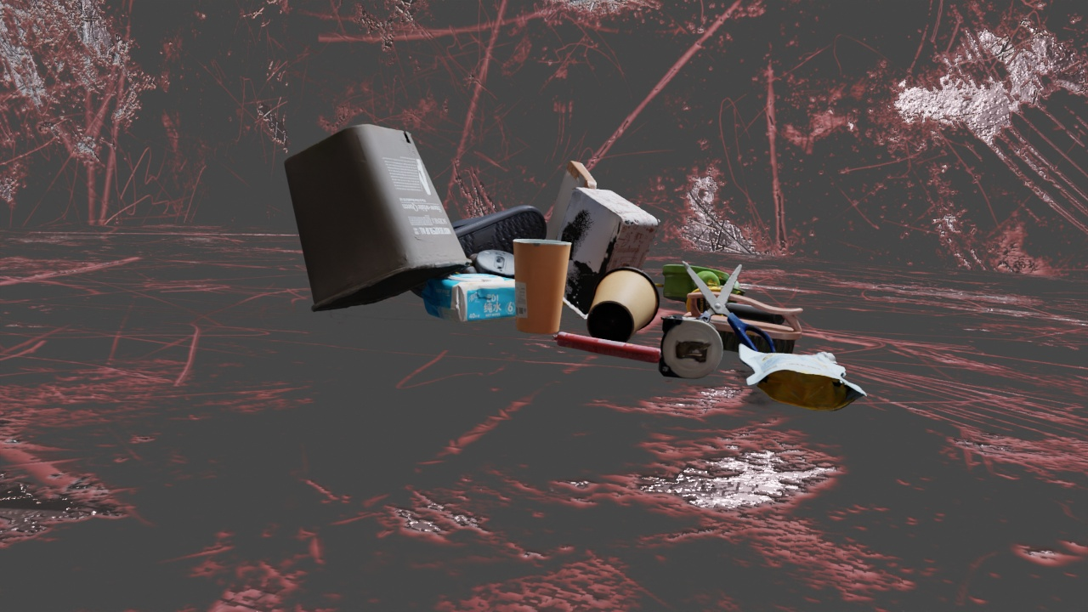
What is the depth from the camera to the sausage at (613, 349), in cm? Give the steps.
Opposite edges: (554, 338), (660, 356)
True size parallel to the image plane: about 12.7 cm
Size in the image = sqrt((660 - 554)^2 + (356 - 338)^2) = 108 px
Focal length: about 780 px
Distance from the camera = focal length * true size / size in the image = 780 * 12.7 / 108 = 91.7 cm
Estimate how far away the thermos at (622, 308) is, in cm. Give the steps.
Opposite edges: (622, 267), (622, 341)
True size parallel to the image plane: about 9.8 cm
Size in the image = 341 - 267 = 74 px
Distance from the camera = focal length * true size / size in the image = 780 * 9.8 / 74 = 103.3 cm
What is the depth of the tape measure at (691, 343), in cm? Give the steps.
Opposite edges: (659, 349), (723, 349)
True size parallel to the image plane: about 6.7 cm
Size in the image = 723 - 659 = 64 px
Distance from the camera = focal length * true size / size in the image = 780 * 6.7 / 64 = 81.7 cm
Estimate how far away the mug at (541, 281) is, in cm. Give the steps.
Opposite edges: (541, 239), (541, 335)
True size parallel to the image plane: about 12.9 cm
Size in the image = 335 - 239 = 96 px
Distance from the camera = focal length * true size / size in the image = 780 * 12.9 / 96 = 104.8 cm
